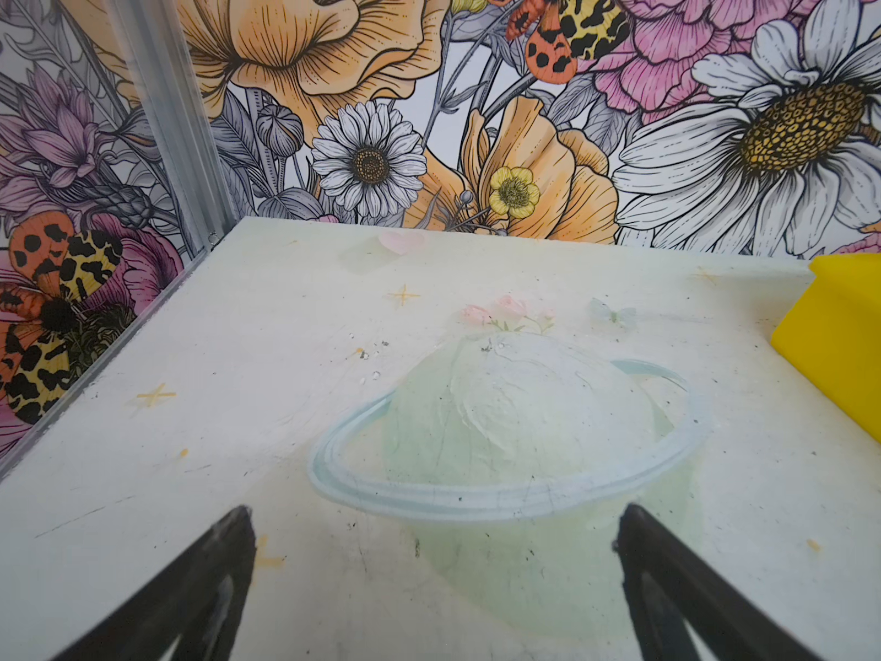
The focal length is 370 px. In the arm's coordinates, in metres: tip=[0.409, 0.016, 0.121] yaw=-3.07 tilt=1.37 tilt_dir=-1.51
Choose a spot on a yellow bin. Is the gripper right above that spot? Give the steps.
Yellow bin: pixel (879, 334)
Going straight down, the gripper lands at: (422, 658)
Offset right in the image ~ 0.299 m
Offset up in the image ~ 0.145 m
Image right, in the arm's axes = (cos(yaw), sin(yaw)) = (cos(-3.07), sin(-3.07)) = (-0.997, -0.072)
Image up, in the arm's axes = (-sin(yaw), cos(yaw)) = (0.072, -0.997)
Move = offset right * image right + offset up * image up = 0.299 * (-0.997, -0.072) + 0.145 * (0.072, -0.997) = (-0.288, -0.166) m
New position = tip + move = (0.409, 0.016) + (-0.288, -0.166) = (0.121, -0.150) m
Length of the move = sqrt((-0.288)**2 + (-0.166)**2) = 0.332 m
Lined up (within 0.02 m)? 0.332 >= 0.02, so no
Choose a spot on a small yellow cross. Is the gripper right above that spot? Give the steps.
Small yellow cross: pixel (144, 396)
Going straight down, the gripper lands at: (422, 658)
Offset right in the image ~ -0.192 m
Offset up in the image ~ 0.127 m
Image right, in the arm's axes = (cos(yaw), sin(yaw)) = (cos(-3.07), sin(-3.07)) = (-0.997, -0.072)
Image up, in the arm's axes = (-sin(yaw), cos(yaw)) = (0.072, -0.997)
Move = offset right * image right + offset up * image up = -0.192 * (-0.997, -0.072) + 0.127 * (0.072, -0.997) = (0.201, -0.113) m
New position = tip + move = (0.409, 0.016) + (0.201, -0.113) = (0.610, -0.097) m
Length of the move = sqrt(0.201**2 + (-0.113)**2) = 0.231 m
Lined up (within 0.02 m)? 0.231 >= 0.02, so no
